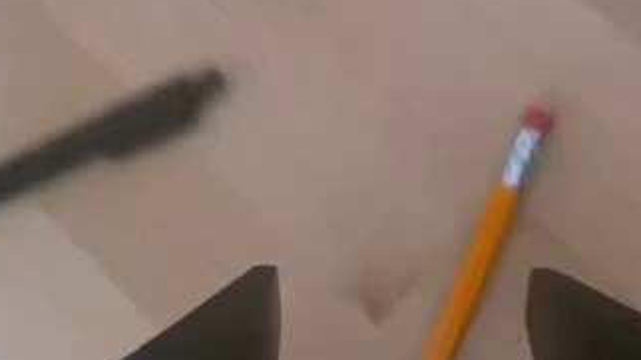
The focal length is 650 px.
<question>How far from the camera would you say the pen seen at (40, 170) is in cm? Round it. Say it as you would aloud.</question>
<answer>nineteen centimetres</answer>
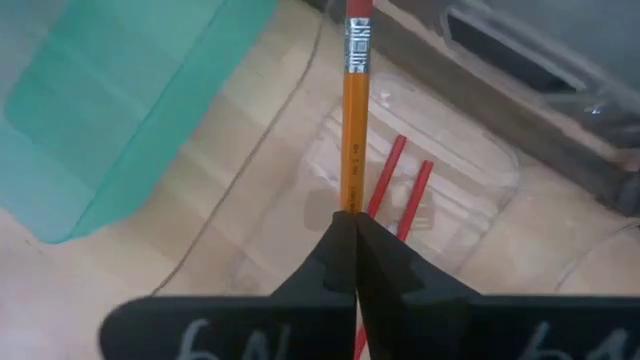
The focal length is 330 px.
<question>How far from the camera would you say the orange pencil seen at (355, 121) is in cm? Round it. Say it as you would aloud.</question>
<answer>ten centimetres</answer>
